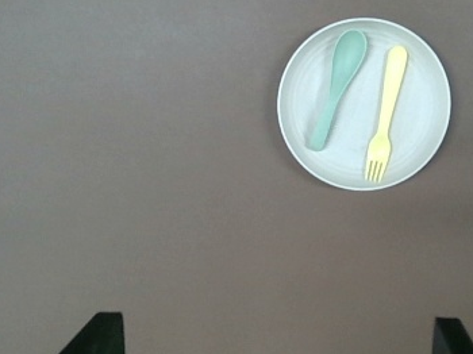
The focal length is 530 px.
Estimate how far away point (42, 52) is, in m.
0.632
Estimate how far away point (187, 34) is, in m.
0.625
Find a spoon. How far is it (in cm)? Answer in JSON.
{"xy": [349, 56], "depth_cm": 61.1}
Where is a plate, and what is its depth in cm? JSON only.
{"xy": [420, 122], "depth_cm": 62.7}
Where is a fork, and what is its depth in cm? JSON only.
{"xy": [396, 58], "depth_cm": 61.2}
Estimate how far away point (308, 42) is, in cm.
60.9
